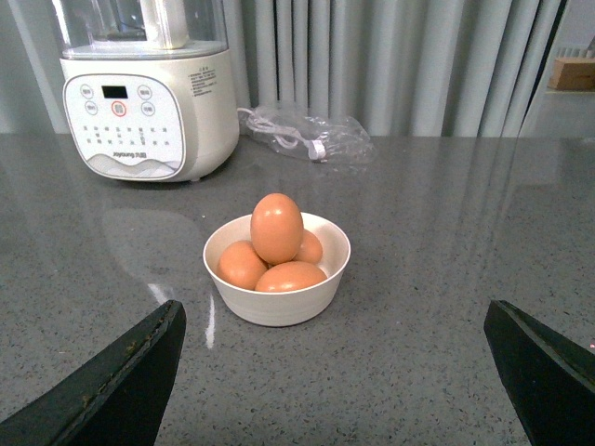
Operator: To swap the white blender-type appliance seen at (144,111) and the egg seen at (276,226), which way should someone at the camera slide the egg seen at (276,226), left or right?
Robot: Left.
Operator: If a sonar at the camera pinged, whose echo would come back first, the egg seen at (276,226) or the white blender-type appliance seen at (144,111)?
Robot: The egg.
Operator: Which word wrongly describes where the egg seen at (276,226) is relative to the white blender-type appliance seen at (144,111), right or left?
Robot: Left.
